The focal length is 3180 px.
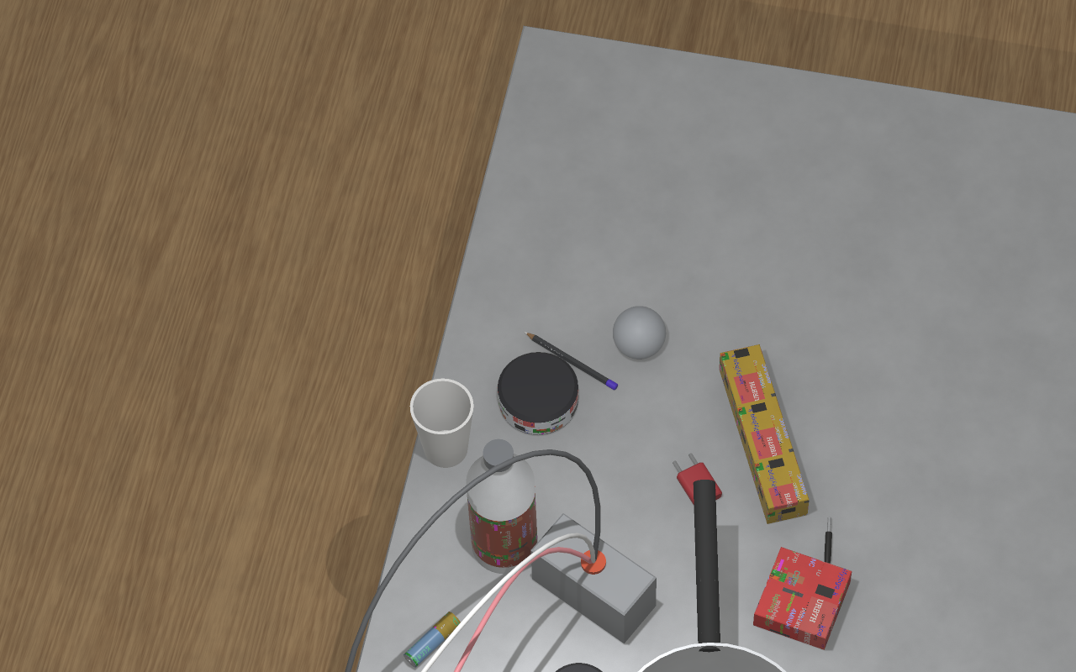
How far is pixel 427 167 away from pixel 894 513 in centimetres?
129.6

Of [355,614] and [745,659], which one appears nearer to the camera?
[745,659]

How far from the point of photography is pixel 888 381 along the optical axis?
336.4cm

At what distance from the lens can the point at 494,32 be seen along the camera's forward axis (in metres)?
4.509

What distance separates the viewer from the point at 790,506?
325.9 centimetres

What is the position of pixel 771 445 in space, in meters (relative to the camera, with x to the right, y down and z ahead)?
(0.242, 0.114, 3.287)

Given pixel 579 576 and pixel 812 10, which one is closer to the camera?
pixel 579 576

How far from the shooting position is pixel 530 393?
3.327m

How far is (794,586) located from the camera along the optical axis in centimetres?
321.5

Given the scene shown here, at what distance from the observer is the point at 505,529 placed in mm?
3174

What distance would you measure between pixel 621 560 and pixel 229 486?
1082 mm

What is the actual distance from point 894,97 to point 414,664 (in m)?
0.865

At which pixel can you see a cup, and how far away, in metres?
[443, 420], 3.328 metres

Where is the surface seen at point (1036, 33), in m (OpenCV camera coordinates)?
(0.705, -0.428, 4.487)

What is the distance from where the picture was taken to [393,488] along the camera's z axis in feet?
13.603

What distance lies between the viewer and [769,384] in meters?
3.324

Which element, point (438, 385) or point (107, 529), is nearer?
point (438, 385)

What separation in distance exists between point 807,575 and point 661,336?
311 mm
